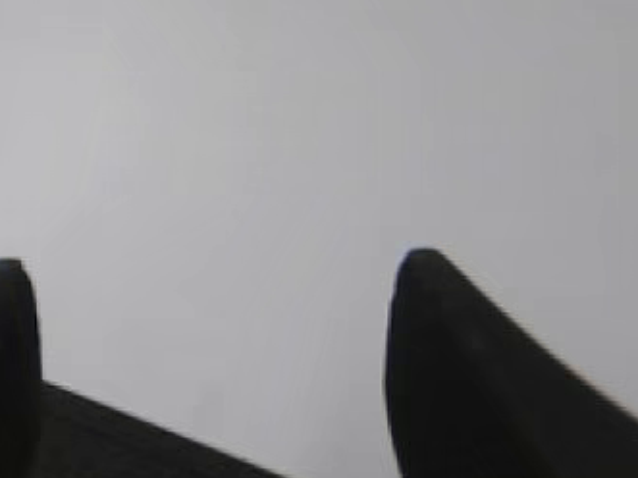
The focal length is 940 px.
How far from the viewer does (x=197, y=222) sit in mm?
331

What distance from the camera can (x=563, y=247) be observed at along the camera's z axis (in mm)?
347

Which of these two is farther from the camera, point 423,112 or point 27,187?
point 423,112

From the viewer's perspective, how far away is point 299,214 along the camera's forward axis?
0.337 m

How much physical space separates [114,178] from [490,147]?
13.8cm

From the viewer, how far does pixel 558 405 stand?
0.088m

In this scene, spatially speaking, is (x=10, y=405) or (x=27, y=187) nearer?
(x=10, y=405)

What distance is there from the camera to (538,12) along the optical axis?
14.65 inches

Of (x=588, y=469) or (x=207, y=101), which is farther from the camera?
(x=207, y=101)

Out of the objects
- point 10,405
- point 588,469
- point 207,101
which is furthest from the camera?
point 207,101

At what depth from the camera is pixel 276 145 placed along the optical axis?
343 millimetres

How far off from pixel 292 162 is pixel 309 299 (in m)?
0.050

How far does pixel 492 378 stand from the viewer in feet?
0.301

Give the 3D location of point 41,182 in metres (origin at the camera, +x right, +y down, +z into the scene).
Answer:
(-0.098, -0.020, 0.327)

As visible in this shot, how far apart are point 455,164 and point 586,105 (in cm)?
5.7

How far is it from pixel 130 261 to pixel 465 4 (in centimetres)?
16.4

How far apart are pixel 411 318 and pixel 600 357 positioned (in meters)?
0.241

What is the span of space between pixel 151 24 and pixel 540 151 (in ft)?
0.500

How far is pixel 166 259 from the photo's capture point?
0.326m

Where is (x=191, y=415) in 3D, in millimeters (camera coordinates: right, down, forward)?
(-42, 57, 314)

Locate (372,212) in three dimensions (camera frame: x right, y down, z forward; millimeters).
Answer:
(19, -9, 341)

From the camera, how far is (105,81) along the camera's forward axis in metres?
0.340

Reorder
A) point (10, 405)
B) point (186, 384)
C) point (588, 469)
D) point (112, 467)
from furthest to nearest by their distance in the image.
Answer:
point (112, 467)
point (186, 384)
point (10, 405)
point (588, 469)
